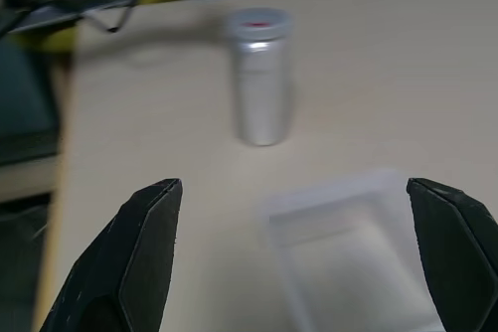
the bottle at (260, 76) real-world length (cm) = 12.0
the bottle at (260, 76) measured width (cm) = 5.2
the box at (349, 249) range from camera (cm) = 26.5
